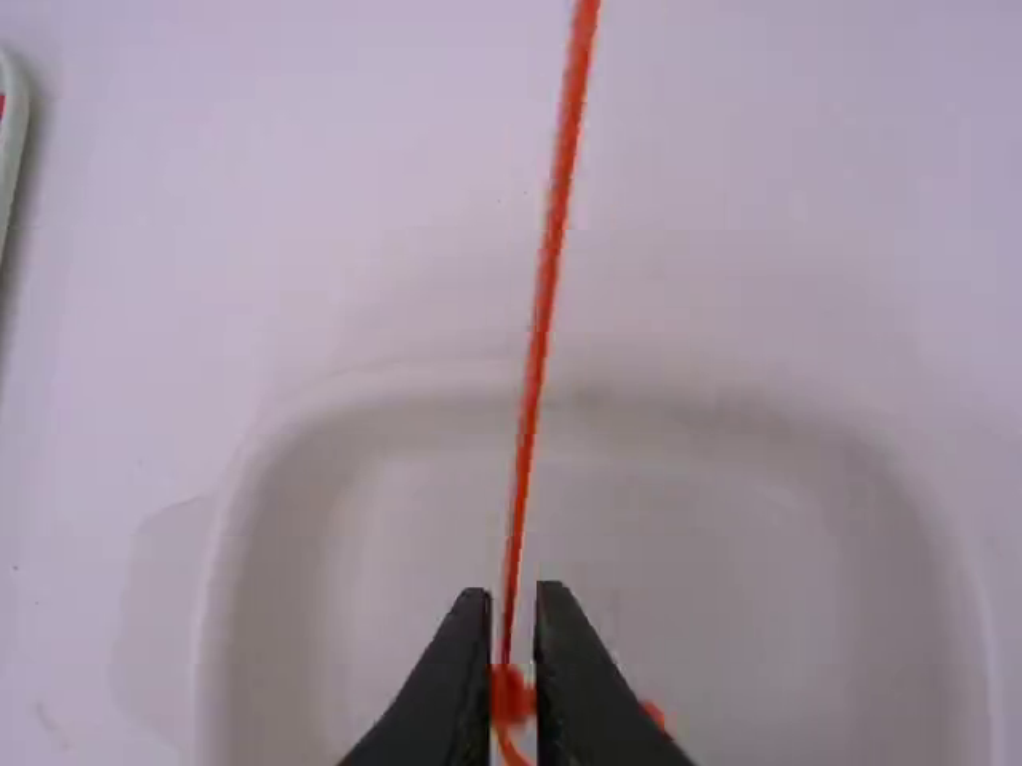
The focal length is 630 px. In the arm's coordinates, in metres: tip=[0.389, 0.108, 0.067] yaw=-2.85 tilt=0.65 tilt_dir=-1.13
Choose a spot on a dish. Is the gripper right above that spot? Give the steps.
Dish: pixel (751, 527)
Where the gripper would land: (557, 565)
Offset right in the picture ≈ 0.059 m
Offset up in the picture ≈ 0.011 m
Picture right, in the arm's axes = (cos(yaw), sin(yaw)) = (cos(-2.85), sin(-2.85)) = (-0.958, -0.287)
Picture up, in the arm's axes = (-sin(yaw), cos(yaw)) = (0.287, -0.958)
Move = offset right * picture right + offset up * picture up = 0.059 * (-0.958, -0.287) + 0.011 * (0.287, -0.958) = (-0.053, -0.027) m
Goal = tip + move = (0.389, 0.108) + (-0.053, -0.027) = (0.336, 0.081) m
Distance to move = sqrt((-0.053)^2 + (-0.027)^2) = 0.059 m
Lined up (within 0.02 m)? 0.059 >= 0.02, so no
